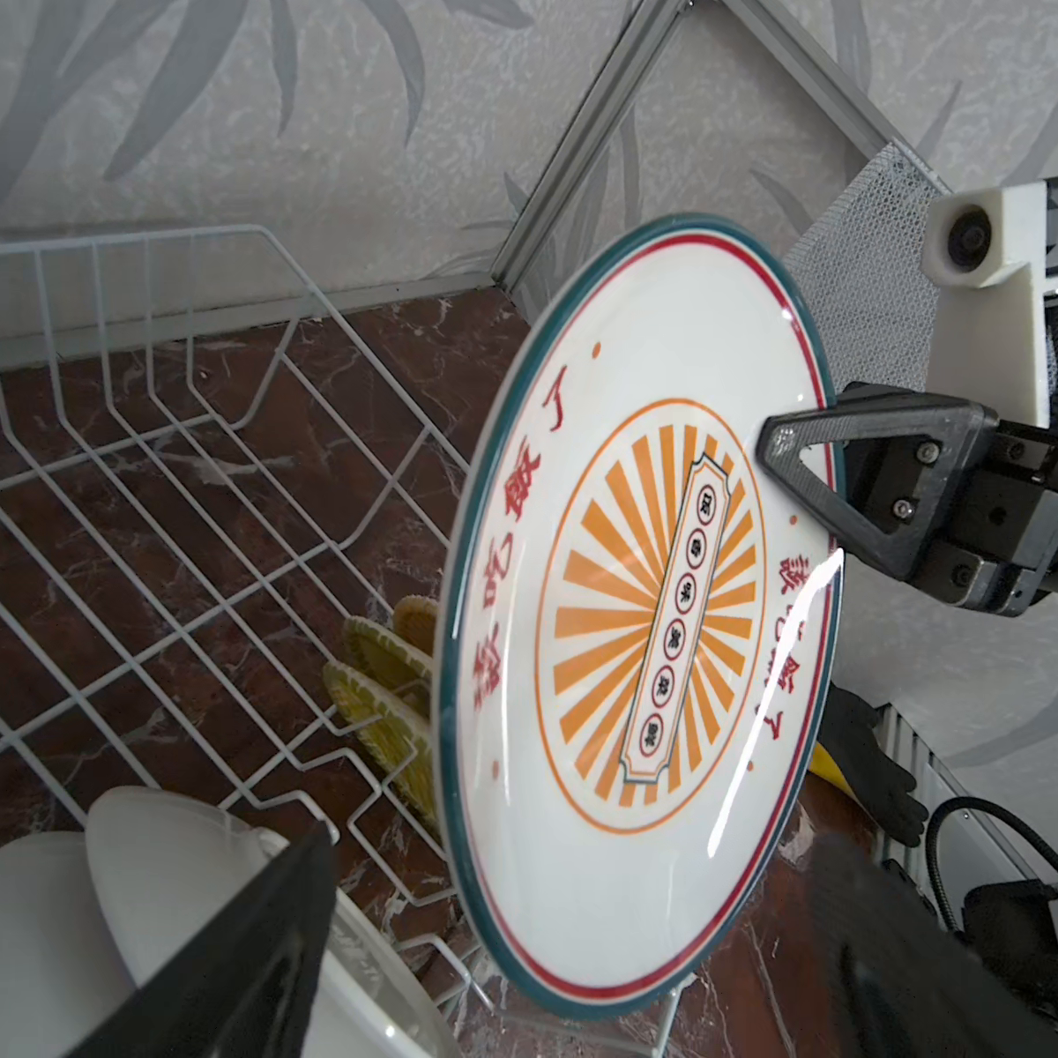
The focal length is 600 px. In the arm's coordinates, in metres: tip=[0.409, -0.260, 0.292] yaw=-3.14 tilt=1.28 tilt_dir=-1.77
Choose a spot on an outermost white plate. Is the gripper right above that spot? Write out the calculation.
Outermost white plate: pixel (640, 578)
Where the gripper would land: (463, 915)
Gap right in the picture: about 0.032 m
Gap up in the picture: about 0.077 m
Picture right, in the arm's axes = (cos(yaw), sin(yaw)) = (cos(-3.14), sin(-3.14)) = (-1.000, -0.002)
Picture up, in the arm's axes = (-sin(yaw), cos(yaw)) = (0.002, -1.000)
Move = gap right * picture right + gap up * picture up = 0.032 * (-1.000, -0.002) + 0.077 * (0.002, -1.000) = (-0.032, -0.077) m
New position = tip + move = (0.409, -0.260) + (-0.032, -0.077) = (0.377, -0.337) m
Length of the move = sqrt((-0.032)^2 + (-0.077)^2) = 0.083 m
Lined up (within 0.02 m)? 0.083 >= 0.02, so no
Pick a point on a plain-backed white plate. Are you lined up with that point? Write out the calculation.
Plain-backed white plate: pixel (176, 857)
Where the gripper would land: (463, 915)
Gap right in the picture: about -0.050 m
Gap up in the picture: about 0.025 m
Picture right, in the arm's axes = (cos(yaw), sin(yaw)) = (cos(-3.14), sin(-3.14)) = (-1.000, -0.002)
Picture up, in the arm's axes = (-sin(yaw), cos(yaw)) = (0.002, -1.000)
Move = gap right * picture right + gap up * picture up = -0.050 * (-1.000, -0.002) + 0.025 * (0.002, -1.000) = (0.050, -0.025) m
New position = tip + move = (0.409, -0.260) + (0.050, -0.025) = (0.459, -0.285) m
Length of the move = sqrt(0.050^2 + (-0.025)^2) = 0.056 m
Lined up (within 0.02 m)? 0.056 >= 0.02, so no
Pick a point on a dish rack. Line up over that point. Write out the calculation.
Dish rack: pixel (117, 504)
Where the gripper would land: (463, 915)
Gap right in the picture: about -0.144 m
Gap up in the picture: about 0.221 m
Picture right, in the arm's axes = (cos(yaw), sin(yaw)) = (cos(-3.14), sin(-3.14)) = (-1.000, -0.002)
Picture up, in the arm's axes = (-sin(yaw), cos(yaw)) = (0.002, -1.000)
Move = gap right * picture right + gap up * picture up = -0.144 * (-1.000, -0.002) + 0.221 * (0.002, -1.000) = (0.144, -0.221) m
New position = tip + move = (0.409, -0.260) + (0.144, -0.221) = (0.553, -0.481) m
Length of the move = sqrt(0.144^2 + (-0.221)^2) = 0.264 m
Lined up before the move (within 0.02 m)? 0.264 >= 0.02, so no
